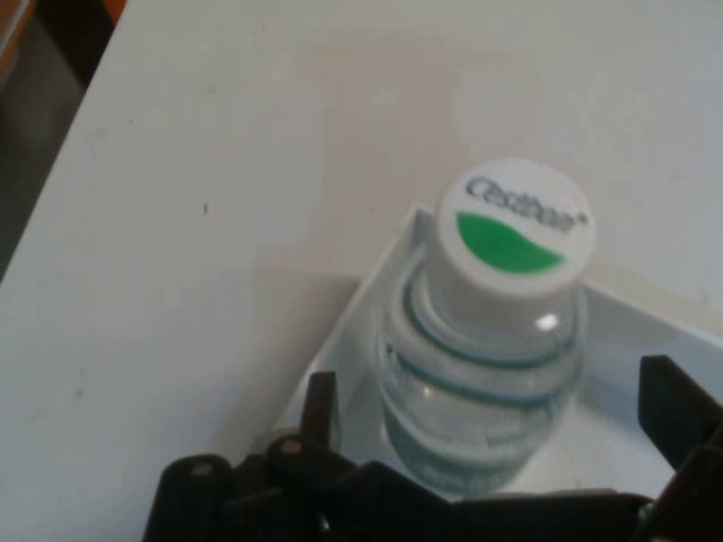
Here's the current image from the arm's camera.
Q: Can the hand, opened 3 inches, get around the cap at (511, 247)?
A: yes
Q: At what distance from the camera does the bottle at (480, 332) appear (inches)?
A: about 6.7 inches
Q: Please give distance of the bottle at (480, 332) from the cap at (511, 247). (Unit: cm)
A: about 2.8 centimeters
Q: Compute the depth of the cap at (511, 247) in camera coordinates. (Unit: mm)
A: about 150 millimeters
